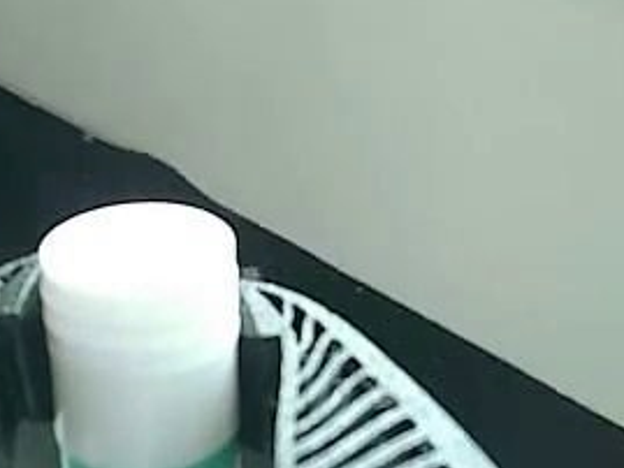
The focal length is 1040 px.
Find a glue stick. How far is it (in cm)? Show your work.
Location: (142, 318)
Edges: (62, 452), (235, 444)
Apparent span = sqrt((235 - 62)^2 + (452 - 444)^2) = 173 px
Actual span: about 2.1 cm
Distance from the camera = focal length * actual span / apparent span = 1040 * 2.1 / 173 = 12.6 cm
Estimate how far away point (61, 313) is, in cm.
12.0
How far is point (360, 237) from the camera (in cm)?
51.4
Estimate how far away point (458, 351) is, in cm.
51.6
